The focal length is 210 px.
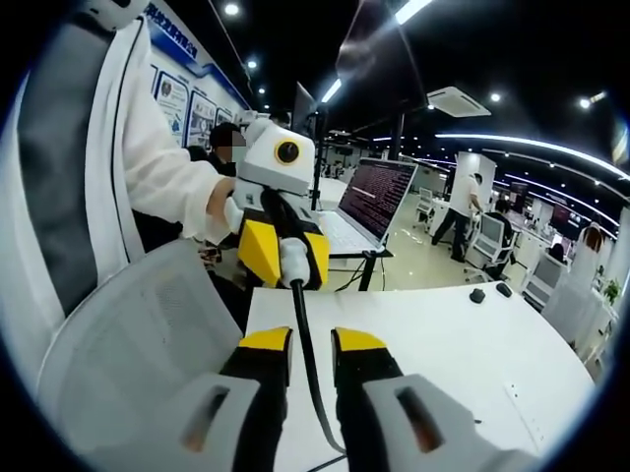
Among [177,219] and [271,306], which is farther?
[271,306]

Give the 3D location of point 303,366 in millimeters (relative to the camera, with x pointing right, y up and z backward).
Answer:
(-22, -243, -339)

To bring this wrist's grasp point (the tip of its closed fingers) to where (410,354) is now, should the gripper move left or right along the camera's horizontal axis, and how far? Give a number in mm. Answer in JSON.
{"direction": "right", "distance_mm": 212}

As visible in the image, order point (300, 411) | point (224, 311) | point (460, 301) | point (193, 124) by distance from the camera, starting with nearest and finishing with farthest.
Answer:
1. point (300, 411)
2. point (224, 311)
3. point (460, 301)
4. point (193, 124)

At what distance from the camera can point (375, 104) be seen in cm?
47.1

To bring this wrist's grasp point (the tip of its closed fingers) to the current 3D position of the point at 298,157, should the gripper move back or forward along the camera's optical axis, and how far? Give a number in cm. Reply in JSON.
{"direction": "forward", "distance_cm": 7.5}

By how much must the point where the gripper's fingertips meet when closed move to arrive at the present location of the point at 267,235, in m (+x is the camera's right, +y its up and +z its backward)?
(-0.035, 0.063, -0.008)

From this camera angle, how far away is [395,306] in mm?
550

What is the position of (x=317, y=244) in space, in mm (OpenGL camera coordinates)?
(2, -5, -152)

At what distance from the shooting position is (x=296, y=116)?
1.173 meters

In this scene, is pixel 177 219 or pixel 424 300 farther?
pixel 424 300

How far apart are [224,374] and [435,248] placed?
3.945m

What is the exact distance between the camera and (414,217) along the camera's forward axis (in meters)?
4.587

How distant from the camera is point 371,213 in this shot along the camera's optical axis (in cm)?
59.5

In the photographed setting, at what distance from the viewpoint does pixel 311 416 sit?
24.0 cm

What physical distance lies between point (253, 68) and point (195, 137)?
1.936m

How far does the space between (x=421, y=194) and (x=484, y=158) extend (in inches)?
109.55

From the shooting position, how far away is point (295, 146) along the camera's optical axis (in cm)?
19.3

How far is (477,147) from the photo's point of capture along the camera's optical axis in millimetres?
4052

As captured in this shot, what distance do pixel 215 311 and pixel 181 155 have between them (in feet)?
0.895

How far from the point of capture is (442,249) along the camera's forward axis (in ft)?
10.961

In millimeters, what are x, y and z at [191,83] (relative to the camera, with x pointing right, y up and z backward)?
(-1513, 1899, -1659)

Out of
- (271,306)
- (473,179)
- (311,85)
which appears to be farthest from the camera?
(311,85)

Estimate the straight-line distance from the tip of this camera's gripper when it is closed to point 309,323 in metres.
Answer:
0.358

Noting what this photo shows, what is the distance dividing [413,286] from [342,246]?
76.58 inches

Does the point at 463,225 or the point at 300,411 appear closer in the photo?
the point at 300,411

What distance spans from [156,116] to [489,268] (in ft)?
11.675
